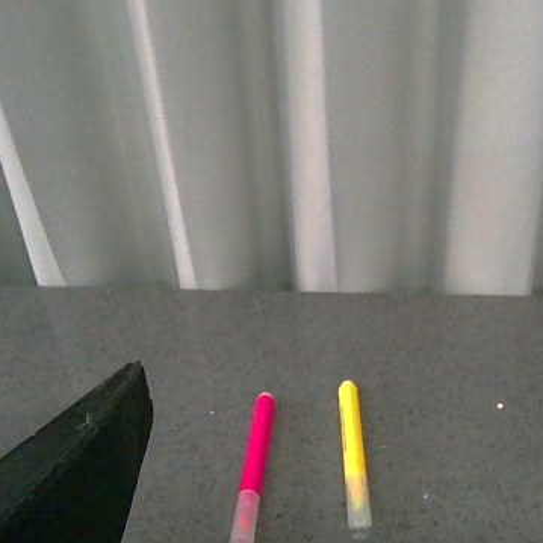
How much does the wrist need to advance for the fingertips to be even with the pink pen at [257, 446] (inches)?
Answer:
9.4 in
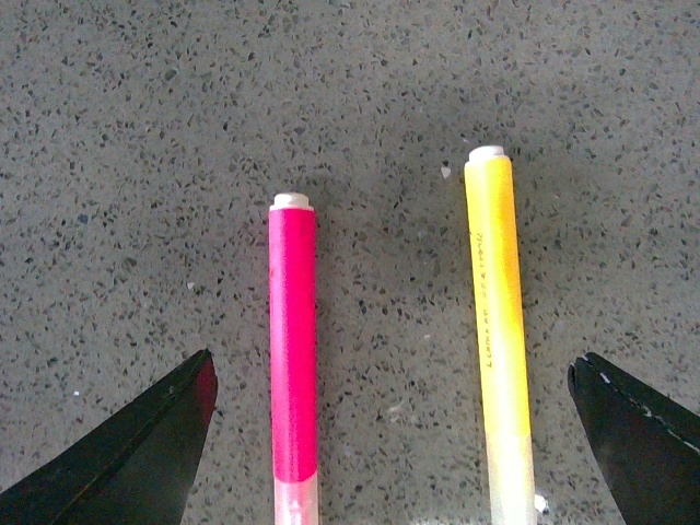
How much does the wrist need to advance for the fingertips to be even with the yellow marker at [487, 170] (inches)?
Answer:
2.4 in
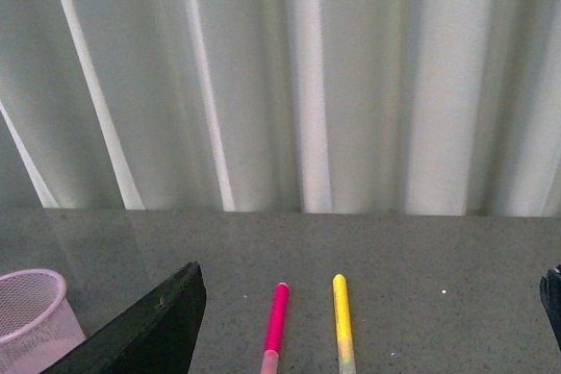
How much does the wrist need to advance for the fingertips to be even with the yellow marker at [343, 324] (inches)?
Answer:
9.2 in
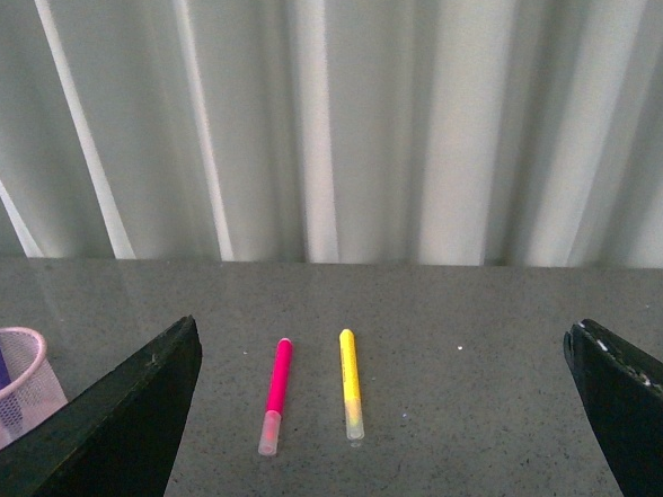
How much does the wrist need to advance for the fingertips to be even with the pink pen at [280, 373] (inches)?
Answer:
9.6 in
